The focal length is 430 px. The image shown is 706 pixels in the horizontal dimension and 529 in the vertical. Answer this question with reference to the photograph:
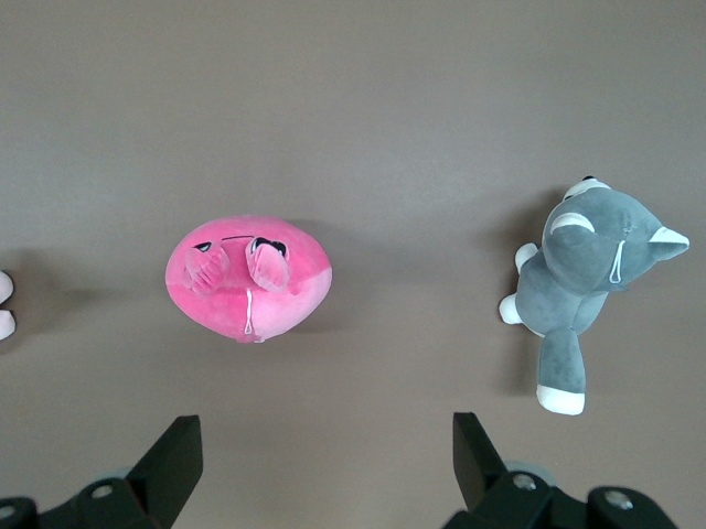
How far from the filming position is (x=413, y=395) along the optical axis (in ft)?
1.981

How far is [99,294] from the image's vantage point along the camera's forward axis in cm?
58.5

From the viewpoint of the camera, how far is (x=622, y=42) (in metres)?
0.552

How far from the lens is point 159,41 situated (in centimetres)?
55.0

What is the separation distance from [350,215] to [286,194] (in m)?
0.090

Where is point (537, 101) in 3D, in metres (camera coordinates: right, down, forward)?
(0.240, -0.217, 0.560)

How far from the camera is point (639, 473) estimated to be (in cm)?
61.8

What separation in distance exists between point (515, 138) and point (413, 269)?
221mm

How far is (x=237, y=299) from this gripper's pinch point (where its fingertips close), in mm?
295

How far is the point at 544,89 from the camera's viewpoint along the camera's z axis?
0.558m

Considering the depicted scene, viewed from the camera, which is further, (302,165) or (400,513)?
(400,513)

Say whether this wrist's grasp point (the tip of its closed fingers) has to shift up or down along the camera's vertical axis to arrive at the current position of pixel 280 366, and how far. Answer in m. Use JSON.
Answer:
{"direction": "down", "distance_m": 0.081}

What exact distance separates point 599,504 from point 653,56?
2.154ft

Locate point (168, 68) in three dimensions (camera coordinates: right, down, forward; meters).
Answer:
(-0.245, -0.259, 0.554)

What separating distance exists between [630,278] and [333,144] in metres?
0.383

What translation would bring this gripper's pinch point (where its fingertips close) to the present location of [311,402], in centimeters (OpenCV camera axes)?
(-5.2, 13.4, 44.0)

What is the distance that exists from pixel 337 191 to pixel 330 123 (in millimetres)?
88

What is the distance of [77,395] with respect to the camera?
600 mm

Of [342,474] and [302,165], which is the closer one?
[302,165]

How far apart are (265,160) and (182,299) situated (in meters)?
0.226

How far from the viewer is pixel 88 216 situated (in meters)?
0.573

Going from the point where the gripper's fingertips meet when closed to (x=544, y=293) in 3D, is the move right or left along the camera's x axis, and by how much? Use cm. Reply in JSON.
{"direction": "right", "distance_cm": 23.6}

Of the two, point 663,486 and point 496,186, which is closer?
point 496,186

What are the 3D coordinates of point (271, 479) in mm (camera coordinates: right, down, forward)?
(-122, 311, 617)

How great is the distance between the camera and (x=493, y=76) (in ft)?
1.825
